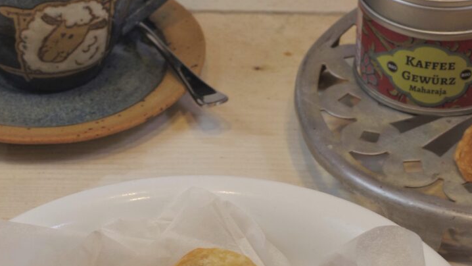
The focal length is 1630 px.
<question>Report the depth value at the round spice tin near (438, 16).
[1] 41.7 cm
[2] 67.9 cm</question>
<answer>2</answer>
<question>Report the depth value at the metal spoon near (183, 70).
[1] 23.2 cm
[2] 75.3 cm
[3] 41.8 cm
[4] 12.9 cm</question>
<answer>2</answer>
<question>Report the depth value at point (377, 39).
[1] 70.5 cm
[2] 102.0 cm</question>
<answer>1</answer>
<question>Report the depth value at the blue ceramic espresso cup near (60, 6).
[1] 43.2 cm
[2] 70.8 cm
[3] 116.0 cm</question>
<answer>2</answer>
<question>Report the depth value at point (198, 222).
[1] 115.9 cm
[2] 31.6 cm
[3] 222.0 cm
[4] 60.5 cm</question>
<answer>4</answer>
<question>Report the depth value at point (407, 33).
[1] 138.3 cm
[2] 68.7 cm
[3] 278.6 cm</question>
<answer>2</answer>
